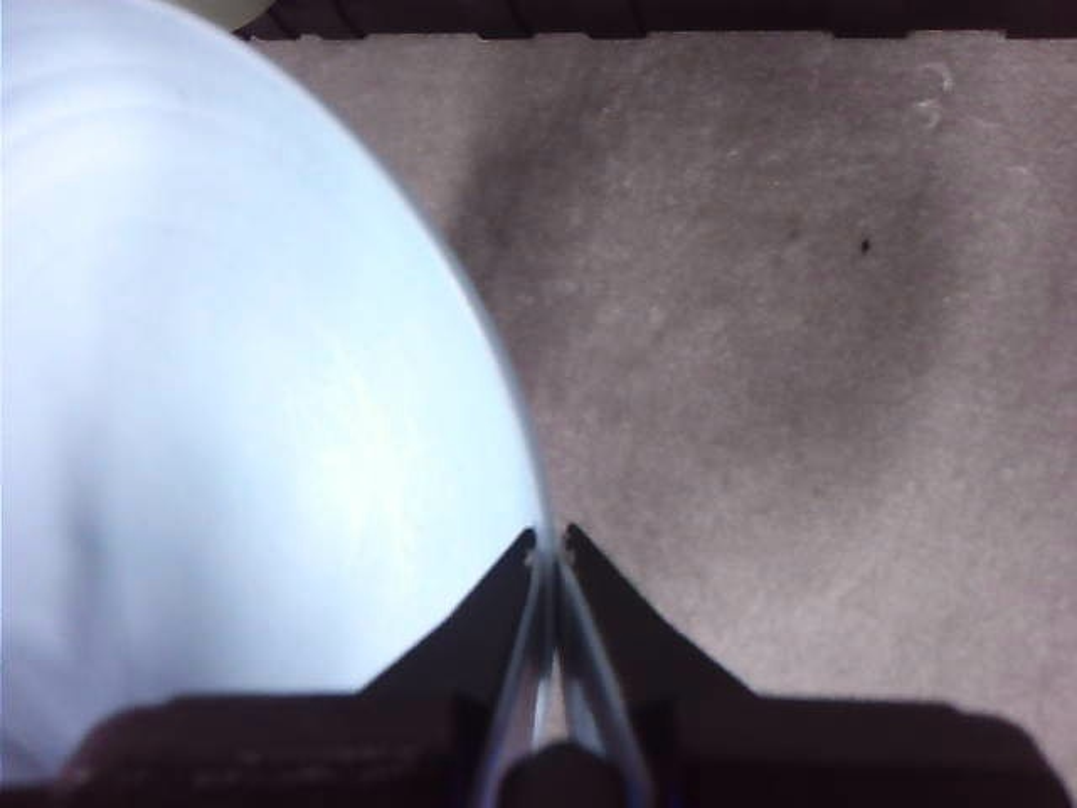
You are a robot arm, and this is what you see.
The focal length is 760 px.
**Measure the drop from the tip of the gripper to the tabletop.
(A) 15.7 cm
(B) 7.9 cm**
A

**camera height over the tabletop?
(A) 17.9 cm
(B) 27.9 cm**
B

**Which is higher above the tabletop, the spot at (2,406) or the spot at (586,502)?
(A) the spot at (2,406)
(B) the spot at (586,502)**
A

